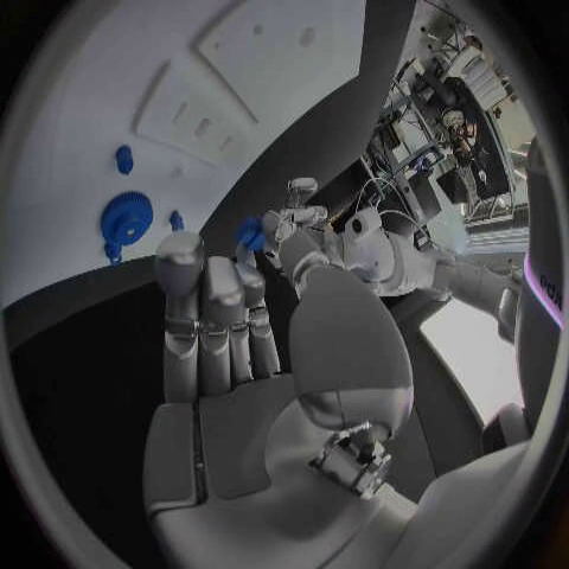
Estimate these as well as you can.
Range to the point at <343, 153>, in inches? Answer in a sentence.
Measured from the camera, the point at <343, 153> is 15.2 in away.

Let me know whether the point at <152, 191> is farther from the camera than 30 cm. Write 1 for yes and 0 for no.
0

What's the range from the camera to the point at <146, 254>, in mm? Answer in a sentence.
Seen from the camera, the point at <146, 254> lies at a depth of 200 mm.

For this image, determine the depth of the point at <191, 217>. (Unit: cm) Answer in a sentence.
The point at <191, 217> has a depth from the camera of 22.5 cm.

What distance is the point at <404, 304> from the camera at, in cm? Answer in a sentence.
Measured from the camera, the point at <404, 304> is 245.2 cm away.

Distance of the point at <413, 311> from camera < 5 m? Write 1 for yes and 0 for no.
1

